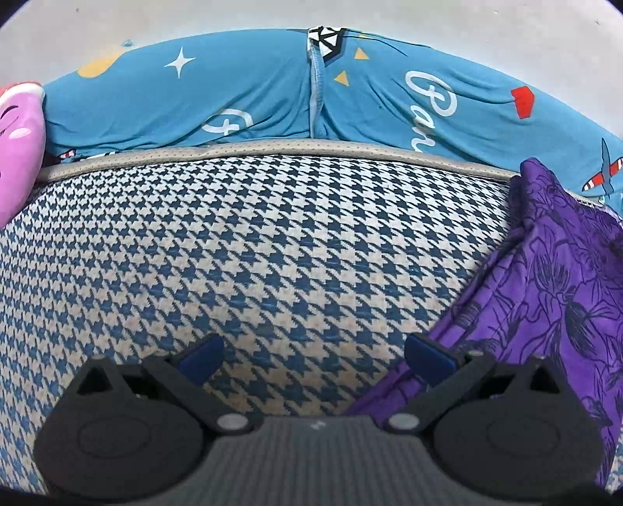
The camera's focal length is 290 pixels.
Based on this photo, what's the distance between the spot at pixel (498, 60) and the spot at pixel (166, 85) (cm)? 56.8
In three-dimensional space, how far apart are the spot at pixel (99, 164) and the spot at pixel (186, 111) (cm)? 16.2
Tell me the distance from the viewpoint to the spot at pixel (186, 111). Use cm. 34.5
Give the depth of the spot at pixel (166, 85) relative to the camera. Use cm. 32.4
